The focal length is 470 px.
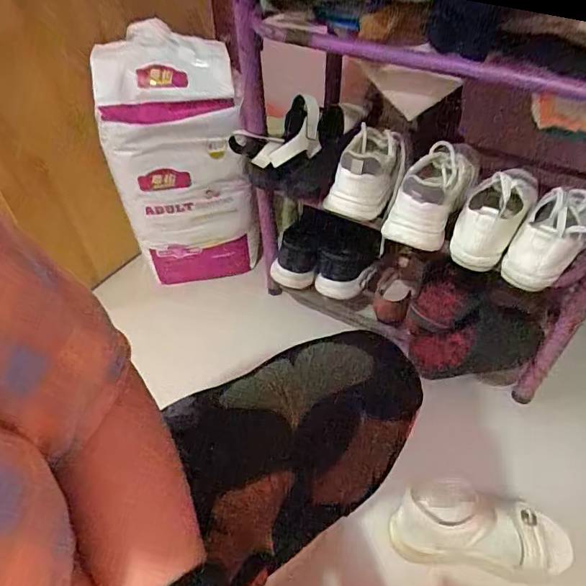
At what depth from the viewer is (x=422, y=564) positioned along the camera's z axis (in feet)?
2.31

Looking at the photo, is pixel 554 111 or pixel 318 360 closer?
pixel 318 360

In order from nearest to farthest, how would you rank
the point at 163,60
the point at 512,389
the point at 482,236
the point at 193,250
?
the point at 482,236
the point at 163,60
the point at 512,389
the point at 193,250

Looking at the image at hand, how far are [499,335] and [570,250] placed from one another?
0.828 ft

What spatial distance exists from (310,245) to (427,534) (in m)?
0.52

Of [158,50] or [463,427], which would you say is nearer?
[158,50]

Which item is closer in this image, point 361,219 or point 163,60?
point 361,219

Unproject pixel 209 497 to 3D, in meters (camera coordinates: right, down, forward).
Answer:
(-0.065, 0.158, 0.360)

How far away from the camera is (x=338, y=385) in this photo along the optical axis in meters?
0.39

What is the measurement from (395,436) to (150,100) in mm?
677

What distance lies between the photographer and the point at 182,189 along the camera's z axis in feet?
2.95

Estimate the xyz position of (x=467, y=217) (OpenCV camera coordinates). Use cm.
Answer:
(23.8, -10.3, 63.6)

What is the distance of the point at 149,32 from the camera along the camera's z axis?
31.32 inches

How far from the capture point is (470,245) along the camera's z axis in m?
0.65

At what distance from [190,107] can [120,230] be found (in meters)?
0.33

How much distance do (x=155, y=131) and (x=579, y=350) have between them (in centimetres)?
111.0

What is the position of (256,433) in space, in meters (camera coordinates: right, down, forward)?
(-0.029, 0.113, 0.377)

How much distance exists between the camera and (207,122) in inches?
32.40

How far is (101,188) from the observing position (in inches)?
37.22

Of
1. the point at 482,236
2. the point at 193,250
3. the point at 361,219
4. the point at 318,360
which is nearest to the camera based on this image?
the point at 318,360

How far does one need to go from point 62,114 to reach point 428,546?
96.2cm

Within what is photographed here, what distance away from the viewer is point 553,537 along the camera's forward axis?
0.67 m

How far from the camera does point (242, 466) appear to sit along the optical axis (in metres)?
0.37
